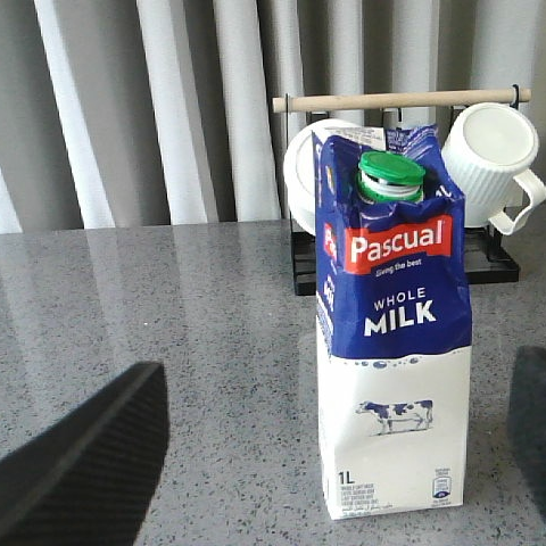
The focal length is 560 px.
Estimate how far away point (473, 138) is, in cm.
48.3
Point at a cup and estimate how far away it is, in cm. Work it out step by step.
Position in the image: (493, 142)
Endpoints: (476, 104), (517, 228)
Span in the image = √((517 − 476)² + (228 − 104)²) = 131 px
Actual span ≈ 11.9 cm
Distance = focal length × actual span ÷ span in the image = 560 × 11.9 ÷ 131 = 50.9 cm
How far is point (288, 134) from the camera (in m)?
0.609
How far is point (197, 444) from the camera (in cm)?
36.2
